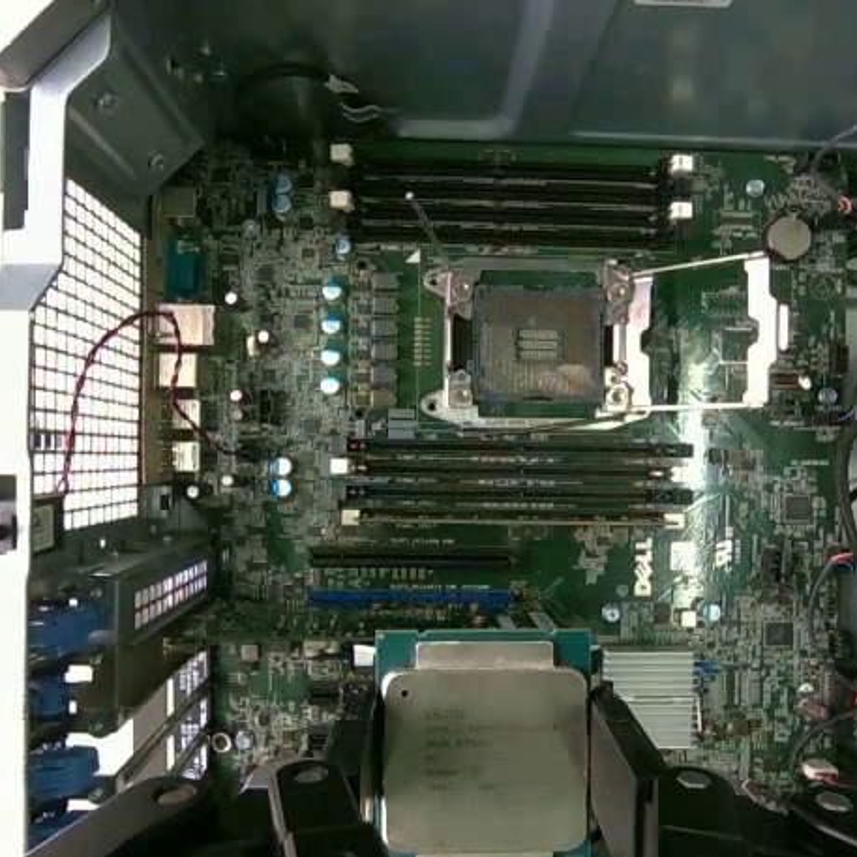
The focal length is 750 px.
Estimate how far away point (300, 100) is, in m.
0.30
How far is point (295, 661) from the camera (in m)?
0.33
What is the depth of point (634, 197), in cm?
33.3
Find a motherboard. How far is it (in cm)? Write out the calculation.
Pixel: (505, 385)
Opposite edges: (163, 458), (829, 465)
Apparent size = √((829 - 163)² + (465 - 458)²) = 666 px
Real size ≈ 29.8 cm
Depth = focal length · real size / apparent size = 750 · 29.8 / 666 = 33.6 cm
